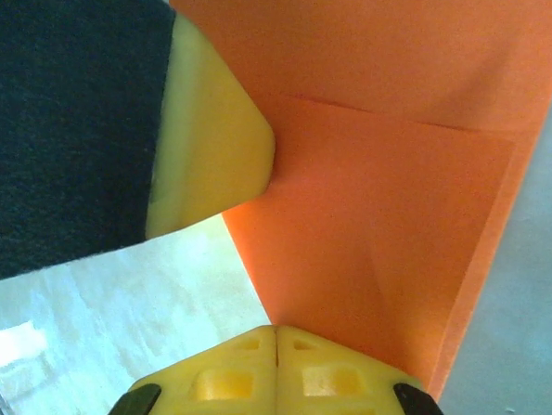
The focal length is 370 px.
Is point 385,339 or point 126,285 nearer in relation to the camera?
point 385,339

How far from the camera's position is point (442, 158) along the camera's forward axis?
0.07 meters

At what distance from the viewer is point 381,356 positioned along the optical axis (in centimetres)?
8.0

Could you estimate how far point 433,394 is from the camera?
7.5cm

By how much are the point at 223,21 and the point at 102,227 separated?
6.8 centimetres

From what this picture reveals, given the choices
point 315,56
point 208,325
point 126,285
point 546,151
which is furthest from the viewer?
point 126,285

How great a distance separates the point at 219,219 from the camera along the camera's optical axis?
4.11 inches

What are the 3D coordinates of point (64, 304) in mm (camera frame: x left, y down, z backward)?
(97, 45, -166)

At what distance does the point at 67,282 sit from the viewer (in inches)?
6.35

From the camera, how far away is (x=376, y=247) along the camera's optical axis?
0.08 metres

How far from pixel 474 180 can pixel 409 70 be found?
0.03 meters

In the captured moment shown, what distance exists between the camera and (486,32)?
2.49 inches

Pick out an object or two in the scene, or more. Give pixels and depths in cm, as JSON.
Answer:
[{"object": "paper", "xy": [384, 232], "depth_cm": 7.7}]

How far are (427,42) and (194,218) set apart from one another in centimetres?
5.4

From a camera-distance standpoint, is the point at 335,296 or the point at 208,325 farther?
the point at 208,325

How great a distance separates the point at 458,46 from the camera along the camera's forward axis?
0.216ft

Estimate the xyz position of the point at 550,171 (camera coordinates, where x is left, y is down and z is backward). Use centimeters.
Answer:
(-4.6, -0.6, -6.1)
